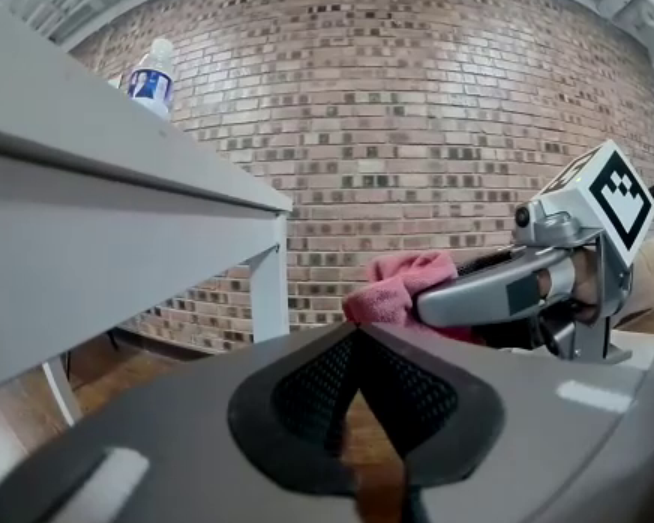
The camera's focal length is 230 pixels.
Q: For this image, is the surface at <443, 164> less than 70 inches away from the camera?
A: yep
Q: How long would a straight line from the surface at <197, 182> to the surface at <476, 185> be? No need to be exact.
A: About 39 inches.
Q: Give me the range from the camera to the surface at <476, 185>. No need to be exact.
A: The depth is 31 inches.
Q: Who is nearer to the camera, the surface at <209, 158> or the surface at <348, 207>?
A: The surface at <209, 158> is closer.
